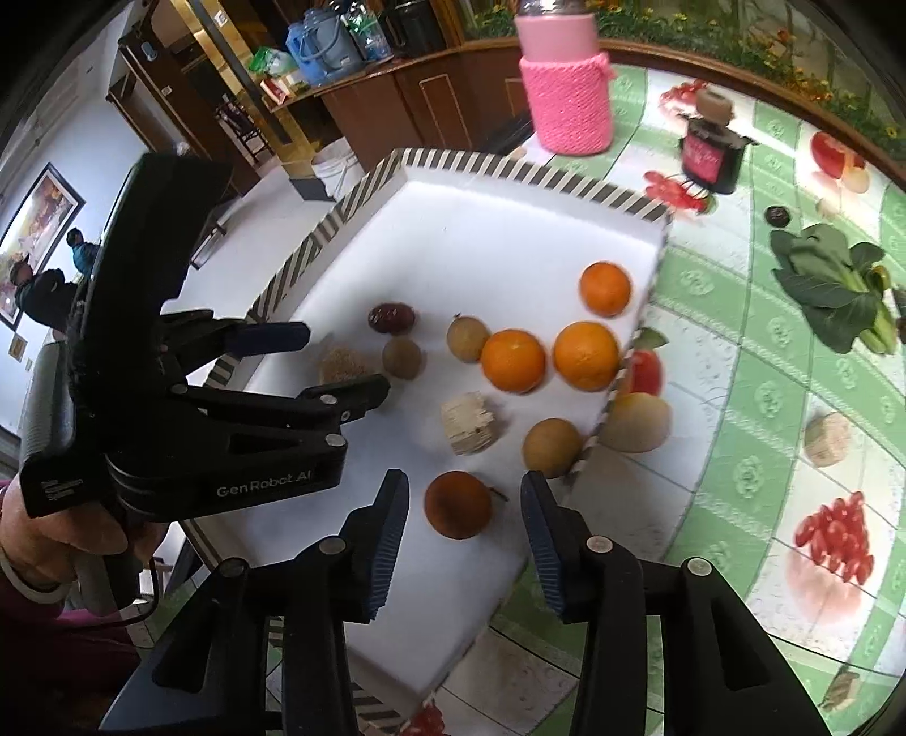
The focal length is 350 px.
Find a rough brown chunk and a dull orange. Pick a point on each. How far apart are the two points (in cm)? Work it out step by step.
Rough brown chunk: at (343, 363), depth: about 18.9 cm
Dull orange: at (457, 504), depth: about 14.1 cm
Gap across the image: about 9.1 cm
Depth gap = 18.9 - 14.1 = 4.8 cm
Distance = sqrt(gap across the image^2 + depth gap^2) = sqrt(9.1^2 + 4.8^2) = 10.3 cm
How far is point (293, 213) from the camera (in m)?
1.87
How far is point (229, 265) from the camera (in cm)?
188.3
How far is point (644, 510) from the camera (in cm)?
14.4
